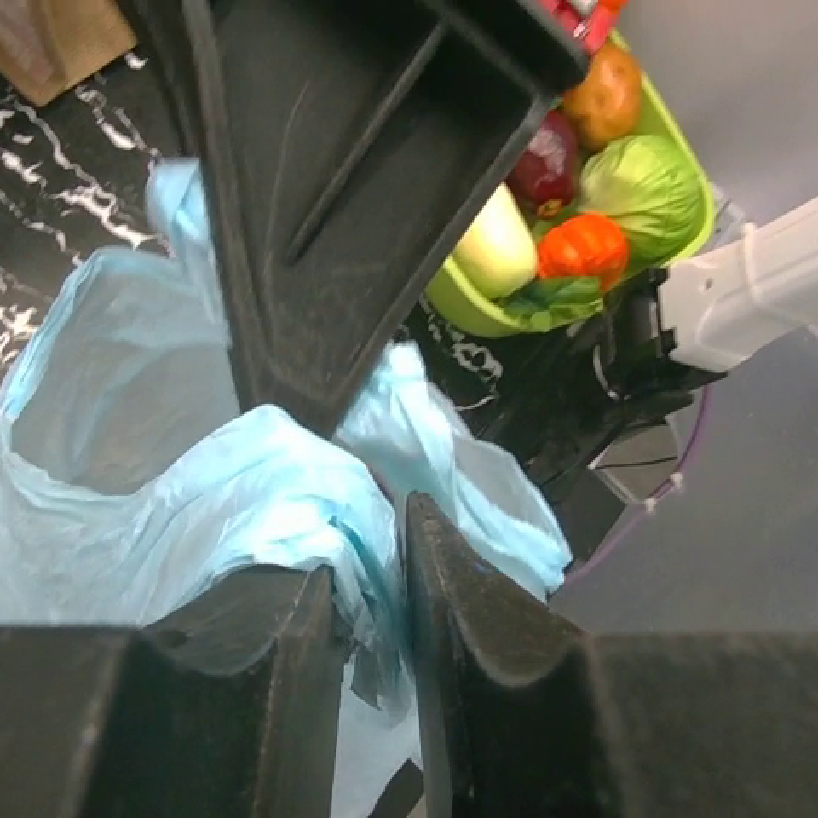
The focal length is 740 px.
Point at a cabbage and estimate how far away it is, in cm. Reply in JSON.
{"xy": [638, 178], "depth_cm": 57.4}
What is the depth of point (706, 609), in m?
0.59
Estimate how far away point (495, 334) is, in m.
0.55
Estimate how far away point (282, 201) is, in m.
0.13
